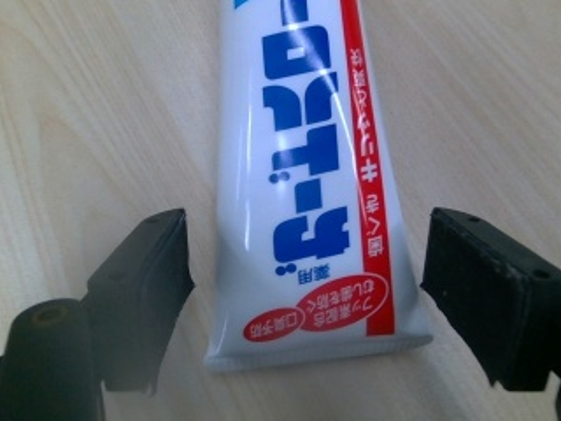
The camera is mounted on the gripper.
What depth does the camera see the toothpaste tube near [309, 176] at? about 9.9 centimetres
What depth does the camera see the point at [472, 348] at? about 7.9 centimetres
What depth does the camera see the point at [193, 128] at? about 12.8 centimetres
What depth does the camera see the point at [489, 164] at? about 12.8 centimetres
What depth does the camera see the point at [414, 78] at? about 13.4 centimetres
What depth does the camera see the point at [405, 164] at? about 12.7 centimetres
Give the depth of the point at [547, 93] relative to the camera. about 13.4 centimetres
